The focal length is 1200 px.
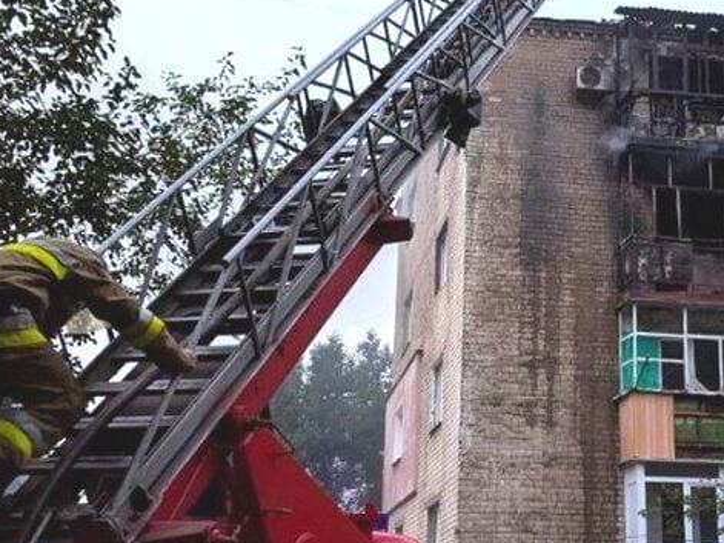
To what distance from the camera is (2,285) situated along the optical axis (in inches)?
177

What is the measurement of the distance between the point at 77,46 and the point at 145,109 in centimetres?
86

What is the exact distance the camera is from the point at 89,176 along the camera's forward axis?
352 inches

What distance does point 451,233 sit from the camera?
21318 millimetres

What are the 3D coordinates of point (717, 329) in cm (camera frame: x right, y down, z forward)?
(594, 100, 1956)

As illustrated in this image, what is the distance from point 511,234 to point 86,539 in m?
15.9

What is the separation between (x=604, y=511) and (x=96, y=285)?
15.3m

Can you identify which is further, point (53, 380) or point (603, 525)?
point (603, 525)

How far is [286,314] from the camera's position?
600 cm

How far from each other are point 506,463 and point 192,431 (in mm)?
14200

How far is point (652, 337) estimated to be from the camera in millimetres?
19280

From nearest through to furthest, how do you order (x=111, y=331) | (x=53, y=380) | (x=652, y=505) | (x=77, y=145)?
(x=53, y=380) < (x=111, y=331) < (x=77, y=145) < (x=652, y=505)

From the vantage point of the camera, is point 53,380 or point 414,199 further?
point 414,199

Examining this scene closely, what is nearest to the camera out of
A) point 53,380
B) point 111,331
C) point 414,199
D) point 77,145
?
point 53,380

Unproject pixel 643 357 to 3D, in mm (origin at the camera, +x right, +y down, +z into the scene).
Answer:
(4559, 1413, 19133)

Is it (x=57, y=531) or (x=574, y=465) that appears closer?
(x=57, y=531)

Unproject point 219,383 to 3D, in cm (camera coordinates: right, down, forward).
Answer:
(-60, 48, 530)

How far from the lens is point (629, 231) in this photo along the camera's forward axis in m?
20.3

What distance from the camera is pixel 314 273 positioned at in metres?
6.33

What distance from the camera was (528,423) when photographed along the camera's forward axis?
1912 centimetres

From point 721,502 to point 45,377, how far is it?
1118cm

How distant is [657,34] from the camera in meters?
21.2

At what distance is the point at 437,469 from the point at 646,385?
3.98 m
